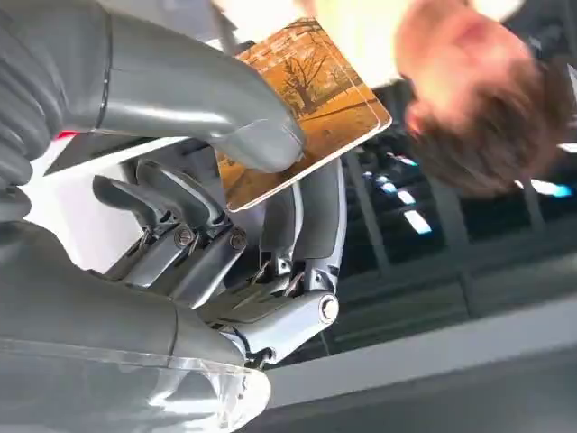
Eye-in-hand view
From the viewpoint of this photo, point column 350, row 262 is 3185 millimetres away.
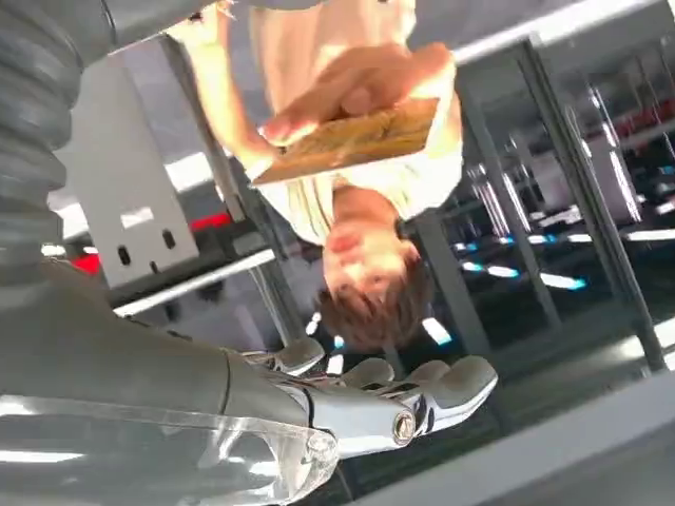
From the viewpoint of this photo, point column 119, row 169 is 1071 millimetres away.
